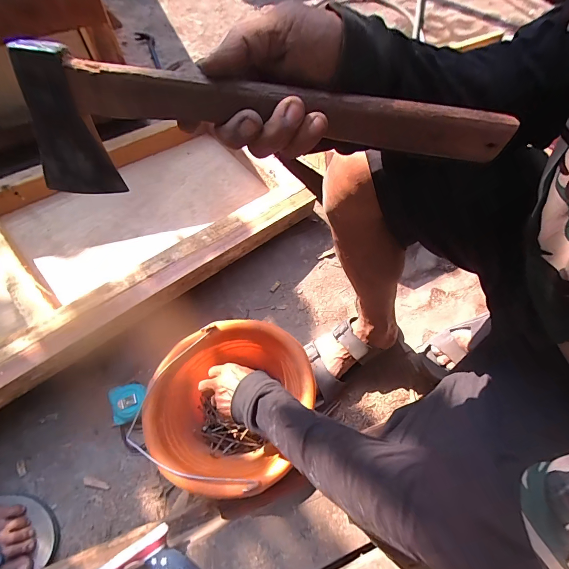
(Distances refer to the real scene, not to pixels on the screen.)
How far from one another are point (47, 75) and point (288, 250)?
0.623 m

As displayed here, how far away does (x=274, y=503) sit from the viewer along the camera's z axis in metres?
0.478

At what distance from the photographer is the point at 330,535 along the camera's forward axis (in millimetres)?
463

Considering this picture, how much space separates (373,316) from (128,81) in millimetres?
471

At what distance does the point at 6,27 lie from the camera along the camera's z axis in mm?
766

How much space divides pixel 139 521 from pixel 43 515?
0.510ft

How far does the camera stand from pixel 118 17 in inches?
46.64

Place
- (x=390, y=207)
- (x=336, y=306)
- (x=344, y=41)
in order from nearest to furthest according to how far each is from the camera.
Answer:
(x=344, y=41) → (x=390, y=207) → (x=336, y=306)

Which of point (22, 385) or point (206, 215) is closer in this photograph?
point (22, 385)

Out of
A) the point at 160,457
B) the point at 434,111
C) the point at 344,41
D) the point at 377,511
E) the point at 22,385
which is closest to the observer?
the point at 344,41

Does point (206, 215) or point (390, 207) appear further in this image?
point (206, 215)

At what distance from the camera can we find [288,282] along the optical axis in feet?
2.522

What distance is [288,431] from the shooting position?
1.266ft

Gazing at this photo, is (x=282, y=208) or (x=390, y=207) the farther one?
(x=282, y=208)

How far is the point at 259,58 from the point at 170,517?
0.626 m

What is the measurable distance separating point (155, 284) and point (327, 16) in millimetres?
532

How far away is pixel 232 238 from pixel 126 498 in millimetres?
514

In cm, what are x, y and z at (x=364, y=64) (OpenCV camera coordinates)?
(5.2, -14.2, 21.1)

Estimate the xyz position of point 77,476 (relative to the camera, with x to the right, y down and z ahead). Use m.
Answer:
(-0.367, 0.341, 0.585)

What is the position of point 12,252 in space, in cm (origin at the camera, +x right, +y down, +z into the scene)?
(-51.7, -6.1, 63.1)

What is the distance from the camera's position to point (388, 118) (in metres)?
0.222

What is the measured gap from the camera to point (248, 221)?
0.721m

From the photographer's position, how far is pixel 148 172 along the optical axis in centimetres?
80.7
